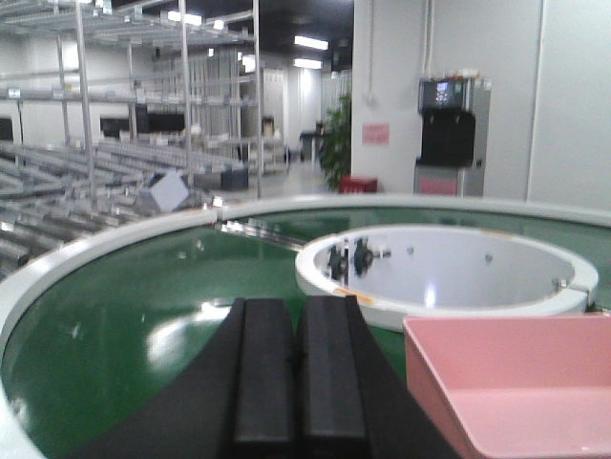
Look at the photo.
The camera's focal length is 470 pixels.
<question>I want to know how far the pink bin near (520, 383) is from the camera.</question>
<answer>0.582 m</answer>
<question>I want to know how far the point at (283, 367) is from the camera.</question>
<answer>0.094 m</answer>
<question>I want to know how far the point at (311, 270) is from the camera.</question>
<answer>0.916 m</answer>
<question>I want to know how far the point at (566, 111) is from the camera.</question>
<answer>3.197 m</answer>
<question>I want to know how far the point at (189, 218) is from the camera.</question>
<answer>1.405 m</answer>
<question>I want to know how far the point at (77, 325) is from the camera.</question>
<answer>0.751 m</answer>
